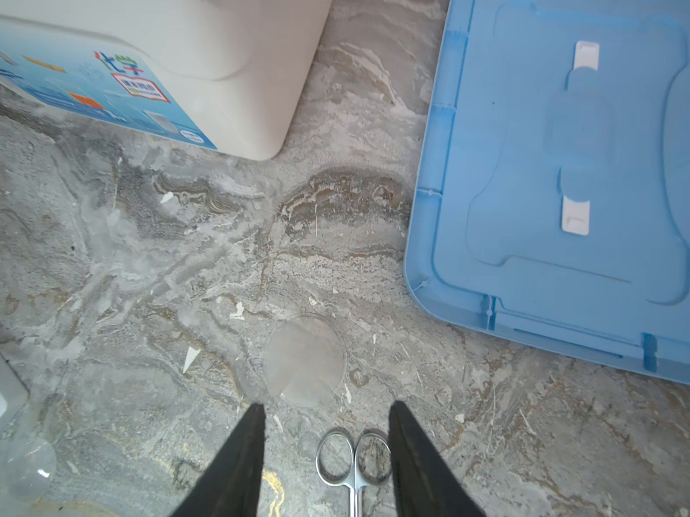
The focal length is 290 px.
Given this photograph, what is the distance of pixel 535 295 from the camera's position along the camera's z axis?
0.22 meters

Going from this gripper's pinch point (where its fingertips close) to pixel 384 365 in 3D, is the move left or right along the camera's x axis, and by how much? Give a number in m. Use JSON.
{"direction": "right", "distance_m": 0.036}

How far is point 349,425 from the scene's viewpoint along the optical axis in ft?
0.69

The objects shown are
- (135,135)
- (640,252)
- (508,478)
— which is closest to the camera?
(508,478)

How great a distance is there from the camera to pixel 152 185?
0.25 metres

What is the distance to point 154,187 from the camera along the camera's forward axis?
0.814 feet

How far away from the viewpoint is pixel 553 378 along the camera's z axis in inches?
8.52

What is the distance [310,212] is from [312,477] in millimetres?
185

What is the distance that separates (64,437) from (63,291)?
10.8 centimetres

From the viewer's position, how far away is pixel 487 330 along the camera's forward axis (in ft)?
0.69

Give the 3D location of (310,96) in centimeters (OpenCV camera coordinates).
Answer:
(-3.3, -14.1, 26.4)

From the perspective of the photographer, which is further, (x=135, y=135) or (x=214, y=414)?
(x=135, y=135)

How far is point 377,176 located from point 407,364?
5.65 inches

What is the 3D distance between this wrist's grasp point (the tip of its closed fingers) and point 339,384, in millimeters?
127

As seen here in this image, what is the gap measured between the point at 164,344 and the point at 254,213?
0.397 feet

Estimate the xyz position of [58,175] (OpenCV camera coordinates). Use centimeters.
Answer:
(-27.0, -7.3, 25.2)

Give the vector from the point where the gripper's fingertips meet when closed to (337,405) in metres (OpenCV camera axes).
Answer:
(0.001, 0.052, 0.118)

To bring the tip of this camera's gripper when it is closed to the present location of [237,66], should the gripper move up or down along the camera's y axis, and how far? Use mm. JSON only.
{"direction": "up", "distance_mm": 142}

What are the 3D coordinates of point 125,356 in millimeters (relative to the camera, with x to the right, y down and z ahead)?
(-176, 73, 220)

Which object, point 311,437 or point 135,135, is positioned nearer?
point 311,437

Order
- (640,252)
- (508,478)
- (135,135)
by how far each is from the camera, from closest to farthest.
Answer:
(508,478) < (640,252) < (135,135)

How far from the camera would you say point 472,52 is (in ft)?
0.86

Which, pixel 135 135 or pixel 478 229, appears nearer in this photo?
pixel 478 229

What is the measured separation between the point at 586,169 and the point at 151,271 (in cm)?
36.2

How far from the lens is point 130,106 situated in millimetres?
197

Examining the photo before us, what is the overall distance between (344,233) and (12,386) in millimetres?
285

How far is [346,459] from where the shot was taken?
8.12 inches
